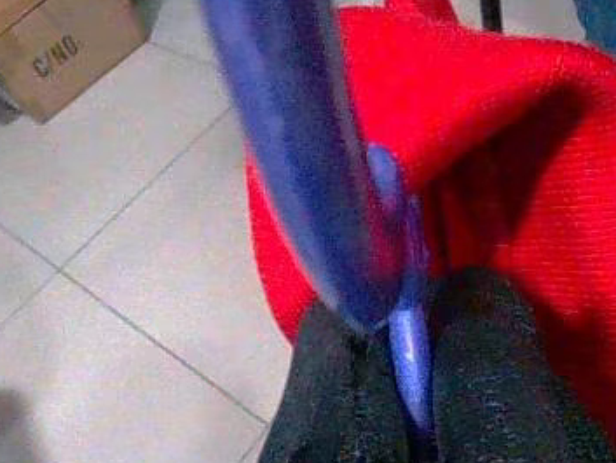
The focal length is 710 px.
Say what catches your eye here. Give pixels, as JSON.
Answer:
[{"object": "purple hanger", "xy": [290, 109]}]

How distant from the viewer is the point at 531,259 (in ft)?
0.334

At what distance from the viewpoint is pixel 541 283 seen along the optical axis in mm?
102

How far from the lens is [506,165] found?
0.328 ft

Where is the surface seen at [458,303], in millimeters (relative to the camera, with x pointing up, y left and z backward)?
(-8, -17, -77)

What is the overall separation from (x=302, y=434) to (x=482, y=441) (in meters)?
0.017

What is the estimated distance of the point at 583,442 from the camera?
0.200 ft

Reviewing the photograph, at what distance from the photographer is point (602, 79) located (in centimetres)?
8.6

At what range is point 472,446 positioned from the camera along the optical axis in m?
0.061

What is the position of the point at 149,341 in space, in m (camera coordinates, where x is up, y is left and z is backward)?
(-0.191, 0.272, -1.252)

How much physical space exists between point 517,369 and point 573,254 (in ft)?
0.119

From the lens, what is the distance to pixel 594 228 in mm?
93

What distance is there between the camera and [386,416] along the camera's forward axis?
2.62 inches

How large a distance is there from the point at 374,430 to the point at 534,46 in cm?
5.2

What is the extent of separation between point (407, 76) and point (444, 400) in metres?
0.051
